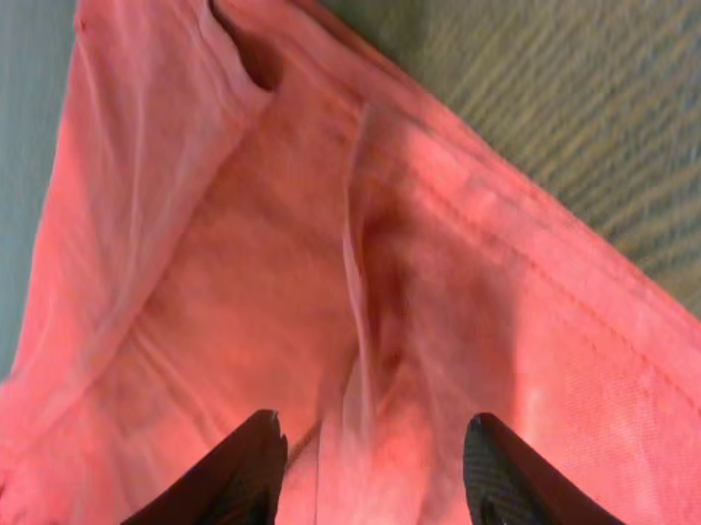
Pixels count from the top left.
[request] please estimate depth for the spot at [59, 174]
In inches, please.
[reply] Estimated at 9 inches.
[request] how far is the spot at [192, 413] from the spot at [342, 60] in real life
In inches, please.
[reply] Straight line: 7 inches.
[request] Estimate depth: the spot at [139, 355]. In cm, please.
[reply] I'd estimate 24 centimetres.
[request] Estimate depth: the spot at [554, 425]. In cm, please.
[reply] Maybe 12 centimetres.
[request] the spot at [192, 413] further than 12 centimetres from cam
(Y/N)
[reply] Y.
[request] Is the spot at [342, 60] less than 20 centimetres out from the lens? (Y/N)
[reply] Y.
